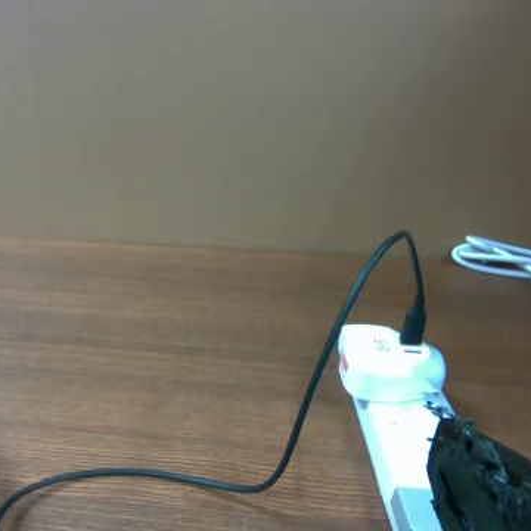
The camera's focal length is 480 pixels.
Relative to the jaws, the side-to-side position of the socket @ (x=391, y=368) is 132 millimetres to the right.
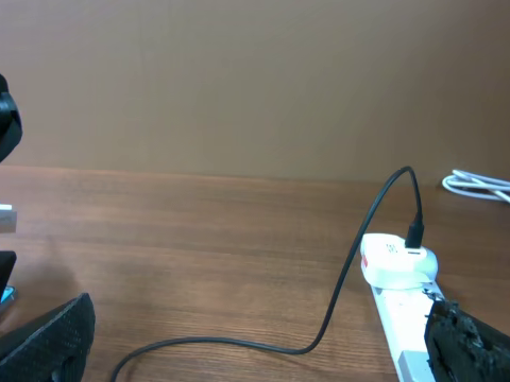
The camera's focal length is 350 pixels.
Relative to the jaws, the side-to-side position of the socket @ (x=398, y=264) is 132 millimetres to the right.
